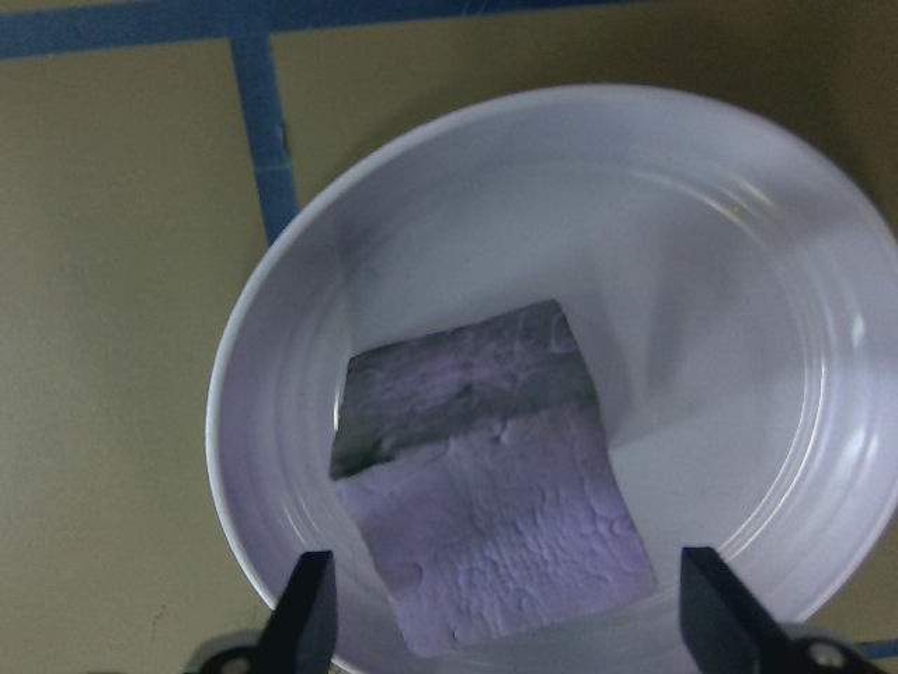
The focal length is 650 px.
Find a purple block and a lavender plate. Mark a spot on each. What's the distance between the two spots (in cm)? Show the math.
Purple block: pixel (491, 492), depth: about 13.9 cm
Lavender plate: pixel (702, 281), depth: about 18.6 cm
Offset across the image: about 8.0 cm
Depth offset = 18.6 - 13.9 = 4.7 cm
Straight-line distance = sqrt(offset across the image^2 + depth offset^2) = sqrt(8.0^2 + 4.7^2) = 9.3 cm
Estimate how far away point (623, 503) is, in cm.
14.1
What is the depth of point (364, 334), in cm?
18.4
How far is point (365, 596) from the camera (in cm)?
21.2
